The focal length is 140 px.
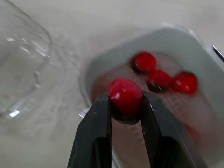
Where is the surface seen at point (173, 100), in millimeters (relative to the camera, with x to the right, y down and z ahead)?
(82, 20, 183)

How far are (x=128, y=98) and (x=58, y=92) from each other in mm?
166

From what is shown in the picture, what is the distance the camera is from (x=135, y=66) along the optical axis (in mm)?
183

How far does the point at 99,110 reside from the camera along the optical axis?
2.82 inches

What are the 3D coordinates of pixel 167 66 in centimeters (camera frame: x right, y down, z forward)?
(7.8, -2.7, 19.4)

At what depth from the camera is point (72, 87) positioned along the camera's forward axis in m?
0.219

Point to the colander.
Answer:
(165,43)

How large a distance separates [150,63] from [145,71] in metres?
0.013

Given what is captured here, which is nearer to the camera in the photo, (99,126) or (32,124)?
(99,126)

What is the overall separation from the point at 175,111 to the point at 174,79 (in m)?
0.043

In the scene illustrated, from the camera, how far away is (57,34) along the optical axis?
251 mm

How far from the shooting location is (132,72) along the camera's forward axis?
21.3 centimetres

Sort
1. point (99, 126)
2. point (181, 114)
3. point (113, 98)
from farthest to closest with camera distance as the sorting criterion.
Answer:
1. point (181, 114)
2. point (113, 98)
3. point (99, 126)

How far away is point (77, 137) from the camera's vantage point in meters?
0.060

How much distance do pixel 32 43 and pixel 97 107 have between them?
233 mm

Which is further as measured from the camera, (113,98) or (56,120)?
(56,120)

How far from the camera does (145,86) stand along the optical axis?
0.197 m

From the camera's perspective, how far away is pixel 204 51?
161 mm
